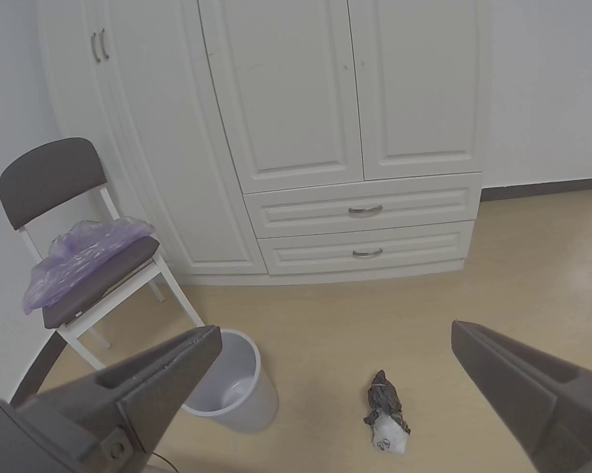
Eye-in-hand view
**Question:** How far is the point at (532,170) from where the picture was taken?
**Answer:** ~1070 millimetres

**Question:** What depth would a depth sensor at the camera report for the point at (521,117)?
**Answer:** ~914 millimetres

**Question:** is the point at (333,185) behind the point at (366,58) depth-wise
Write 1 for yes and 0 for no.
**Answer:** 1

